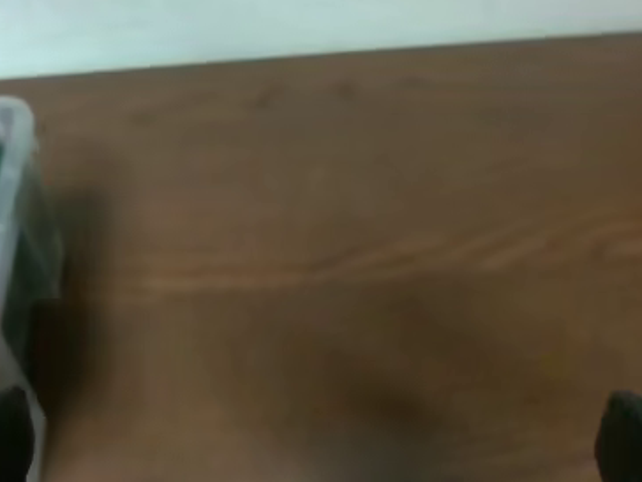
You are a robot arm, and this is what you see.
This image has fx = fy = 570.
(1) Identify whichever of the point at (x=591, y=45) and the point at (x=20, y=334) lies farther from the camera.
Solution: The point at (x=591, y=45)
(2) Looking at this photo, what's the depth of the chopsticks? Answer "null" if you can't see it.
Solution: null
